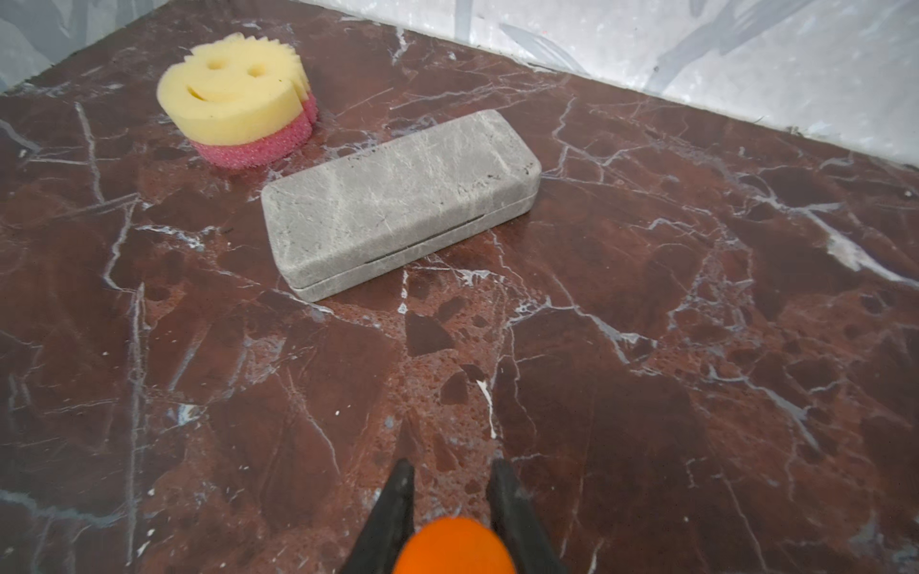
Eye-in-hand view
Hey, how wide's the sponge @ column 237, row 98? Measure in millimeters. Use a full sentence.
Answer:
A grasp on the sponge @ column 237, row 98 requires a jaw opening of about 94 mm.
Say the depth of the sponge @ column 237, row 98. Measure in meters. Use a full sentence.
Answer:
The z-distance from the camera to the sponge @ column 237, row 98 is 0.224 m.
